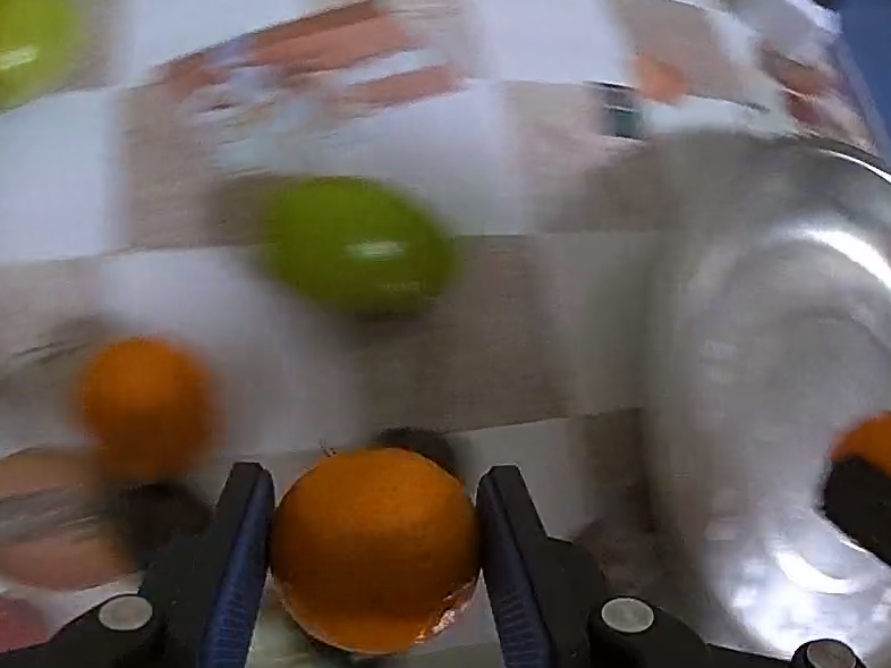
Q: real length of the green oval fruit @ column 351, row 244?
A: 5.2cm.
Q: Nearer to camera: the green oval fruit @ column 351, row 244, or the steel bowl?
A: The green oval fruit.
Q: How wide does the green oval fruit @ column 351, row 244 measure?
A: 3.5cm.
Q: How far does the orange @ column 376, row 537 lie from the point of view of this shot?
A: 10.3cm.
